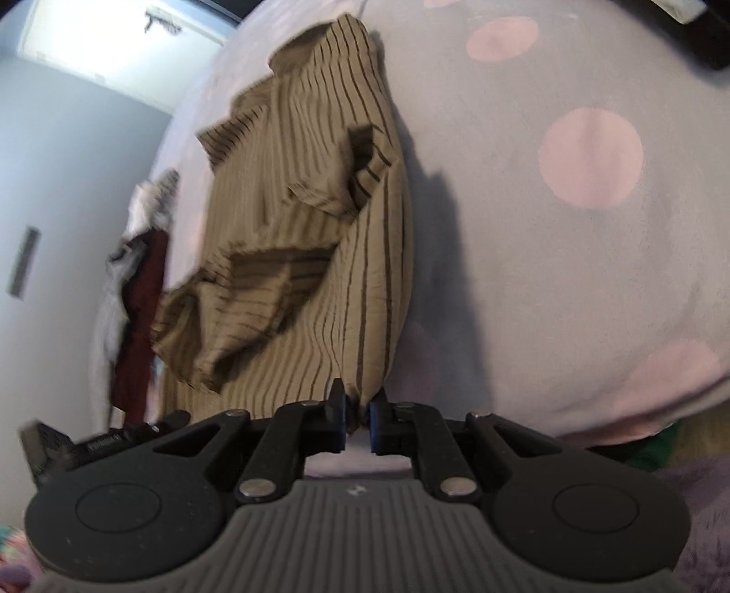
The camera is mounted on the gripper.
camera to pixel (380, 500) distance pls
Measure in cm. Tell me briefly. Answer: Pixel (380, 500) lies at roughly 5.3 centimeters from the camera.
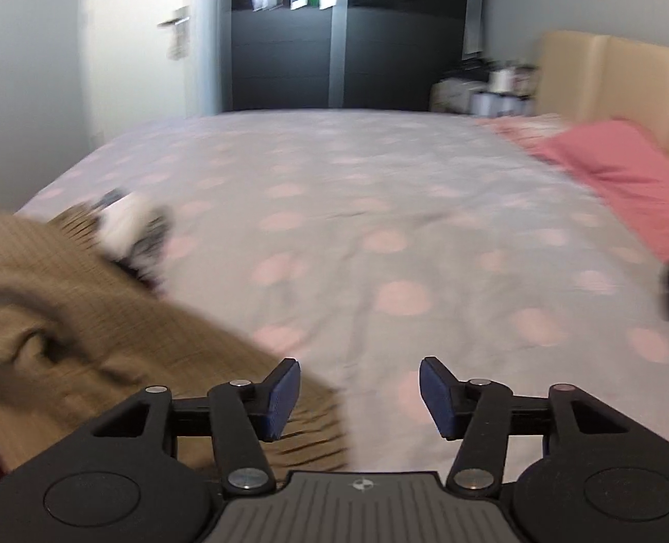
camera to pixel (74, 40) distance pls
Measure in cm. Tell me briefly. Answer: Pixel (74, 40) lies at roughly 170.3 centimeters from the camera.
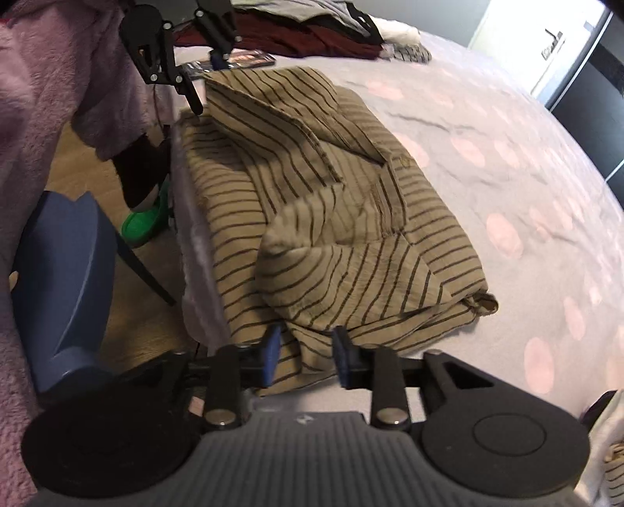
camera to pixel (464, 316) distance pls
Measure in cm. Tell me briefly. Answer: Pixel (464, 316) lies at roughly 23.2 centimeters from the camera.
